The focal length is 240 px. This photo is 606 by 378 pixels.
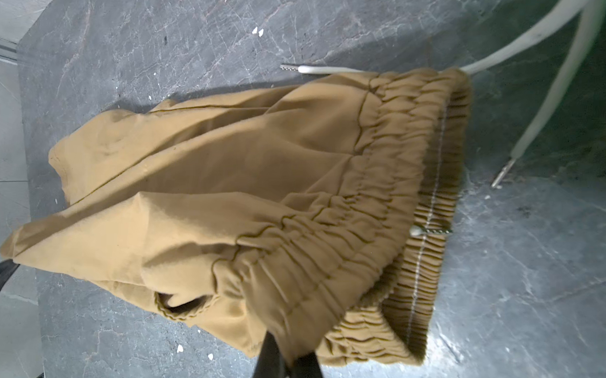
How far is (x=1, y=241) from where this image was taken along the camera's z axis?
50.9 cm

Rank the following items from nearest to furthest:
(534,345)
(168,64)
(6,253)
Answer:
(534,345) → (168,64) → (6,253)

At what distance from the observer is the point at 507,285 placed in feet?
0.48

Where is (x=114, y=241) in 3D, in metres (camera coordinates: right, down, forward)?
(-0.177, 0.046, 0.220)

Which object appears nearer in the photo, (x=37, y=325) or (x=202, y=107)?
(x=202, y=107)

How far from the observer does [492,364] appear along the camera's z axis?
15.3 cm

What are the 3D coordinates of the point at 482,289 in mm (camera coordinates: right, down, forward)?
(106, 56, 153)

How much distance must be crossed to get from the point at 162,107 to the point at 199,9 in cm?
10.5

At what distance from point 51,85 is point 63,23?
0.11 metres

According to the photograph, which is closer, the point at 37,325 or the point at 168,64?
the point at 168,64

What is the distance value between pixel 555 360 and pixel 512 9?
0.18 meters

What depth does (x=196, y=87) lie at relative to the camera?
24.9 cm

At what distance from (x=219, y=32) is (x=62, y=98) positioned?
37.1cm

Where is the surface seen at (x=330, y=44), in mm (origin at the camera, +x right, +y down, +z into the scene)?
(20, -103, 184)

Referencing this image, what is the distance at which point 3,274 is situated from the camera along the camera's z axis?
1.053 ft

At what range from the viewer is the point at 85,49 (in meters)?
0.35

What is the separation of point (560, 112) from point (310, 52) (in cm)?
15.3

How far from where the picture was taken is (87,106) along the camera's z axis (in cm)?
35.6

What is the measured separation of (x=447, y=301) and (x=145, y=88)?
0.36 m

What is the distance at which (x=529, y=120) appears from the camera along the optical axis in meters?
0.14

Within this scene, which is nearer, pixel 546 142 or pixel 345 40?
pixel 546 142

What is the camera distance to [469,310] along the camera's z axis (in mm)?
157

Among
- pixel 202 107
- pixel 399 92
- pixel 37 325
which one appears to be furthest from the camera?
pixel 37 325
